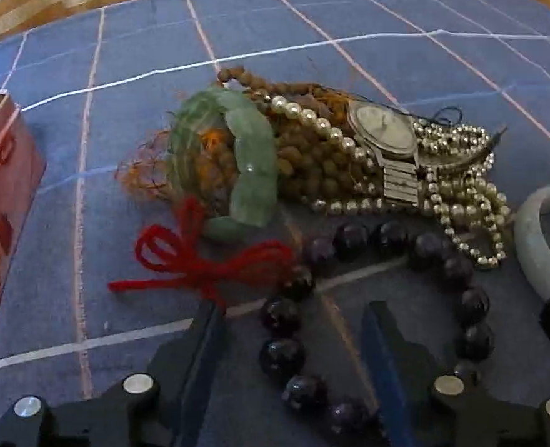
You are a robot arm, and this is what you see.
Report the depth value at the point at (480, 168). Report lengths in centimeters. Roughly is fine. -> about 17 cm
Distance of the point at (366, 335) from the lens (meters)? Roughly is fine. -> about 0.11 m
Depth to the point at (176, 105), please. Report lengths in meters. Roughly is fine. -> about 0.21 m
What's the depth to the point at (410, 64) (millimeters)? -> about 242 mm
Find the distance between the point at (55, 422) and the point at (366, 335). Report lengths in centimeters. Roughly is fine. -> about 9 cm
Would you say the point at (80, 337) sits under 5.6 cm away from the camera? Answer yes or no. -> no
